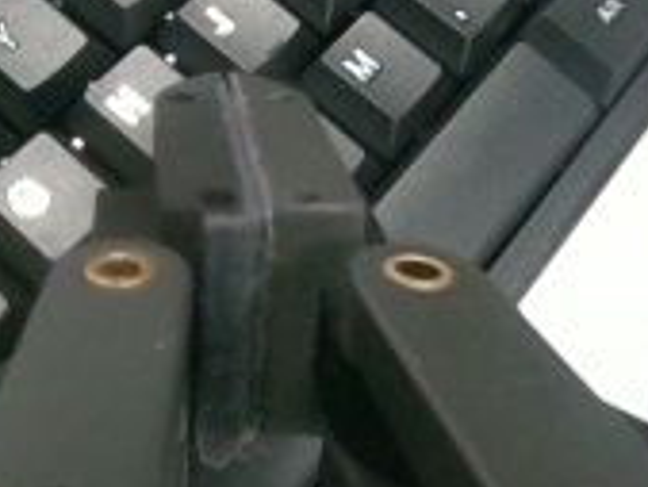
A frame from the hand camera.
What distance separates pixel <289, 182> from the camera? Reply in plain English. From where the picture was taken, pixel <289, 182> is about 7.9 centimetres away.
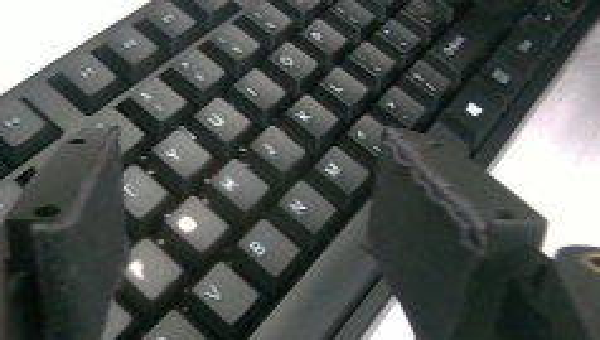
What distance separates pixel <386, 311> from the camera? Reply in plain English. From where the picture was taken, pixel <386, 311> is about 17.5 centimetres away.
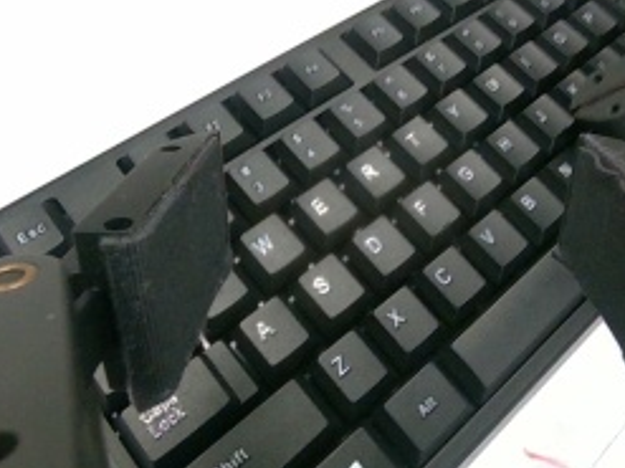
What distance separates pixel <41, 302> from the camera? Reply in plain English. From where the picture was taken, pixel <41, 302> is about 7.2 centimetres away.
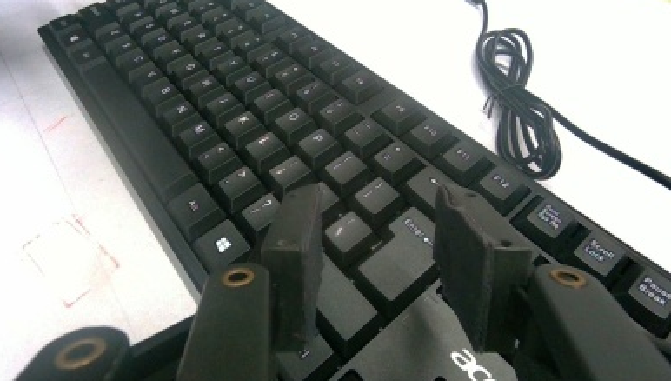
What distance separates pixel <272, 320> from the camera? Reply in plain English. From where the picture was taken, pixel <272, 320> is about 6.4 centimetres away.
